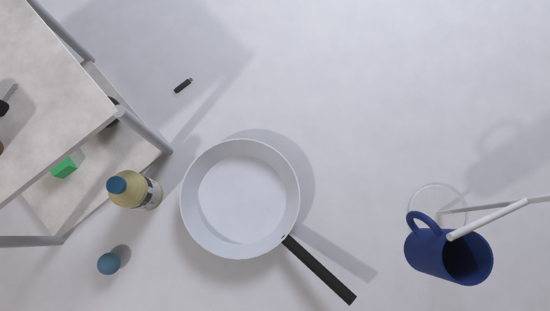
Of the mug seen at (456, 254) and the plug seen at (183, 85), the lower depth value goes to the mug.
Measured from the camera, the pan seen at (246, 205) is 0.764 meters away.
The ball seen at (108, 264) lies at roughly 0.703 meters from the camera.
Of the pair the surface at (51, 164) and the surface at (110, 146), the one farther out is the surface at (110, 146).
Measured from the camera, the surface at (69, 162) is 0.748 meters away.
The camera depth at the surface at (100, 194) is 0.759 meters.
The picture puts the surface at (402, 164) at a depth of 0.787 meters.
